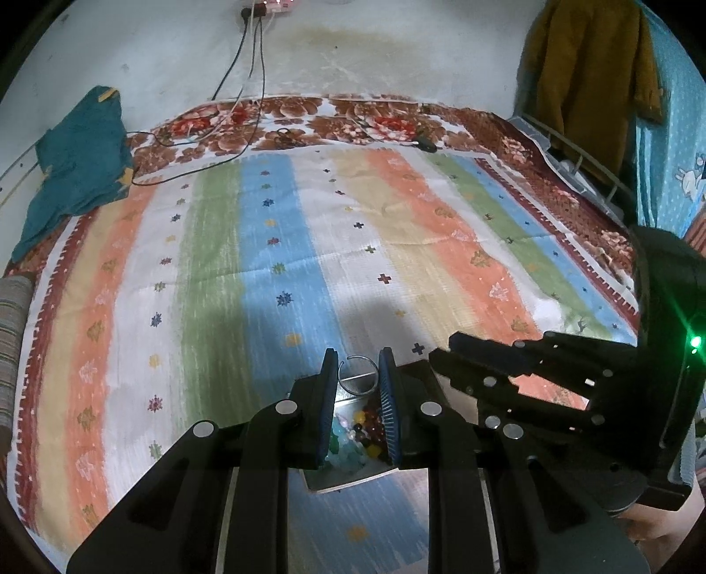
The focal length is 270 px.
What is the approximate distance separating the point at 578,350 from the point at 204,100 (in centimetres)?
108.3

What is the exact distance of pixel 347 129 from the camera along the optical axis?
2.367 ft

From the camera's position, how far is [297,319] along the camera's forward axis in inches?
13.01

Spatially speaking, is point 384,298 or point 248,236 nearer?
point 384,298

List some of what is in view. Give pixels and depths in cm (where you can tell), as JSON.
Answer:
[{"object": "thin silver ring", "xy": [358, 375]}, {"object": "striped bedsheet", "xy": [282, 247], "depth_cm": 40.3}]

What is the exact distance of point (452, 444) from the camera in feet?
0.199

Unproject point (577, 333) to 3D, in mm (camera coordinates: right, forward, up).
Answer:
(390, 360, -74)

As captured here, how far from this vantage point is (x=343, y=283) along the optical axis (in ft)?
1.220

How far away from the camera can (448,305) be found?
37.1 cm

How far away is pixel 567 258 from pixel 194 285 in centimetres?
76.2

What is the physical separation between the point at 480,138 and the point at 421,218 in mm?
677

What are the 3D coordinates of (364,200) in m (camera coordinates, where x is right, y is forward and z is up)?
(0.012, 0.508, 0.177)

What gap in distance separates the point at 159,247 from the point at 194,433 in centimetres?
44.2

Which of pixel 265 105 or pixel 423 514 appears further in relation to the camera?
pixel 265 105

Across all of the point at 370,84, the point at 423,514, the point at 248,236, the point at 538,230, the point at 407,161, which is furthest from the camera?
the point at 370,84

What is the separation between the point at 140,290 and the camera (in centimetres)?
31.1

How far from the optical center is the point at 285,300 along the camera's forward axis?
345 millimetres

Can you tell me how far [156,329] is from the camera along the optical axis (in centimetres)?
28.2
